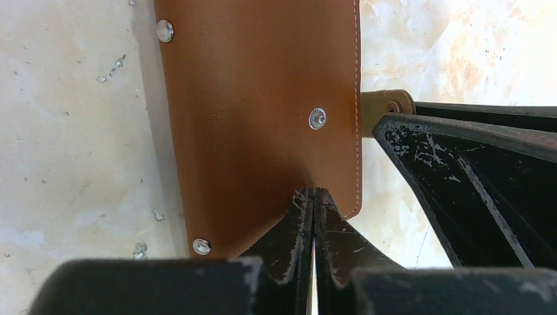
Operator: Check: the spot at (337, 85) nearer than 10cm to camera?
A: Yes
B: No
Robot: B: No
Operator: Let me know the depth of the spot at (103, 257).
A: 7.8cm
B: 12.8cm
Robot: B: 12.8cm
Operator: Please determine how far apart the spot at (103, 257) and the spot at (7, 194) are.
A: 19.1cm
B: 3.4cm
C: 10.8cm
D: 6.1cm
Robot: B: 3.4cm
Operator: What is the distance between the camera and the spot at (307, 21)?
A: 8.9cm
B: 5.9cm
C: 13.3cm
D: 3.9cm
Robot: C: 13.3cm
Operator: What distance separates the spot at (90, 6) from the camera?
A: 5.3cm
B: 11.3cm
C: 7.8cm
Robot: B: 11.3cm
